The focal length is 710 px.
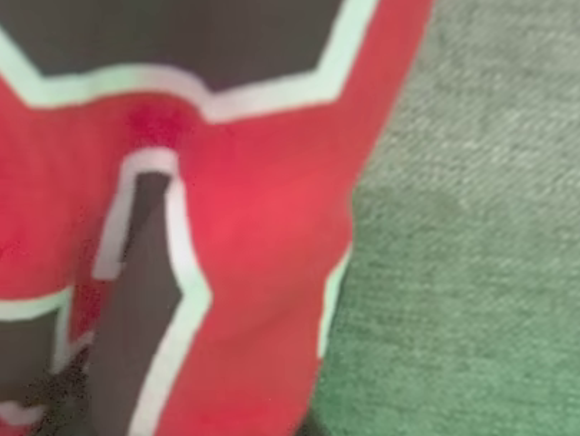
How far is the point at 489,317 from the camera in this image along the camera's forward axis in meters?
0.097

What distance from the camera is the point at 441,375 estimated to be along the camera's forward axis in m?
0.096

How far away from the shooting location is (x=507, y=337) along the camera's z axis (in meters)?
0.097

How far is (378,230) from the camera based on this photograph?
0.317 feet

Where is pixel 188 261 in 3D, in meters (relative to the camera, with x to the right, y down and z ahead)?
(-0.011, 0.004, 0.074)

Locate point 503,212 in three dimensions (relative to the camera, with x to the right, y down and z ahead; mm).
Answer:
(27, 0, 98)

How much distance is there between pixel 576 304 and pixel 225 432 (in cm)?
4.9

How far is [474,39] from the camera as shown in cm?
9.9

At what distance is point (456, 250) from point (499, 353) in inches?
0.58

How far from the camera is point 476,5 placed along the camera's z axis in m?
0.100

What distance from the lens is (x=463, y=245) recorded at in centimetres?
9.7

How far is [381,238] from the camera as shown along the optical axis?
0.317ft

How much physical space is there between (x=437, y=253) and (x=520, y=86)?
0.076ft

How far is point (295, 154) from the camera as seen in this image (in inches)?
3.00

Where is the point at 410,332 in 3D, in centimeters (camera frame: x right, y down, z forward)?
(1.6, 1.5, 9.6)

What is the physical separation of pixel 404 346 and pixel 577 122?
0.035 m
